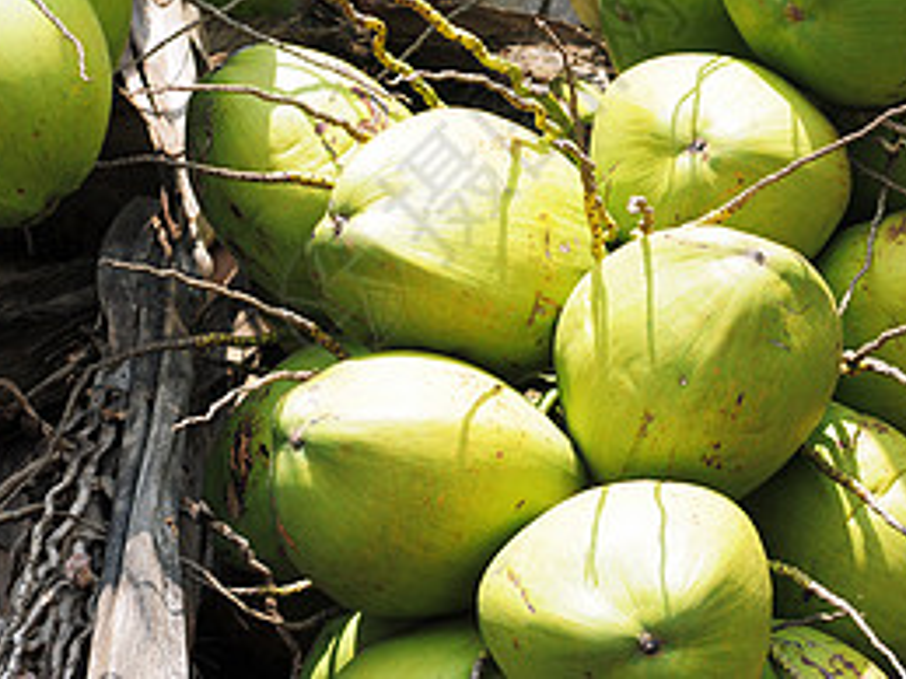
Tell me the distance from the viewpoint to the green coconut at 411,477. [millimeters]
1970
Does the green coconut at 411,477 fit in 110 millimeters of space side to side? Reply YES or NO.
NO.
